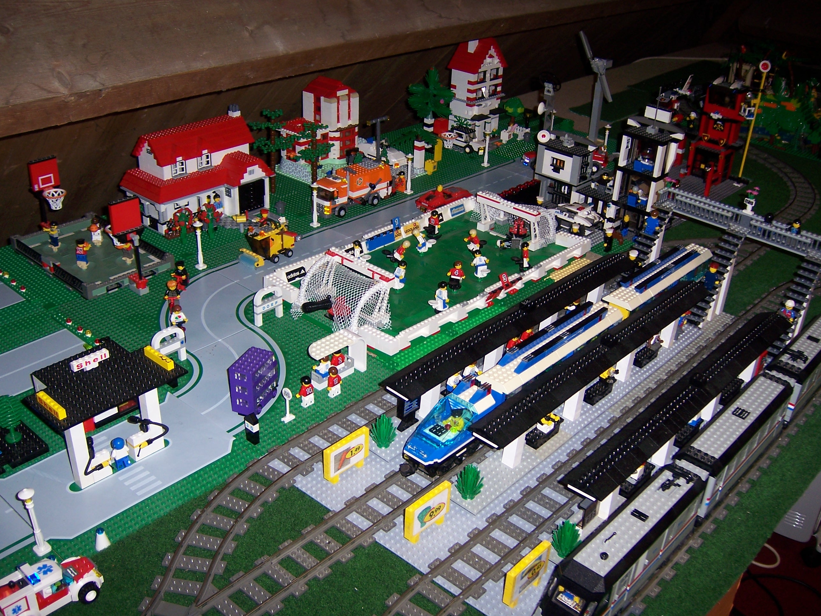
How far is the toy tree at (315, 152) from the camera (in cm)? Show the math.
Edge pixels: (306, 121), (313, 183)
Actual size ≈ 12.0 cm
Apparent size = √((313 − 306)² + (183 − 121)²) = 62 px
Focal length ≈ 850 px
Distance = focal length × actual size ÷ apparent size = 850 × 12.0 ÷ 62 = 164.5 cm
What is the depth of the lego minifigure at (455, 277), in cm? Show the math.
Edge pixels: (455, 260), (458, 289)
Actual size ≈ 4.7 cm
Apparent size = √((458 − 455)² + (289 − 260)²) = 29 px
Distance = focal length × actual size ÷ apparent size = 850 × 4.7 ÷ 29 = 137.8 cm
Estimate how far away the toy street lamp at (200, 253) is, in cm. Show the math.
Edge pixels: (198, 221), (201, 269)
Actual size ≈ 8.1 cm
Apparent size = √((201 − 198)² + (269 − 221)²) = 48 px
Distance = focal length × actual size ÷ apparent size = 850 × 8.1 ÷ 48 = 143.4 cm
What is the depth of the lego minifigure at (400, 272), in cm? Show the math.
Edge pixels: (400, 260), (399, 289)
Actual size ≈ 4.7 cm
Apparent size = √((400 − 399)² + (289 − 260)²) = 29 px
Distance = focal length × actual size ÷ apparent size = 850 × 4.7 ÷ 29 = 137.8 cm
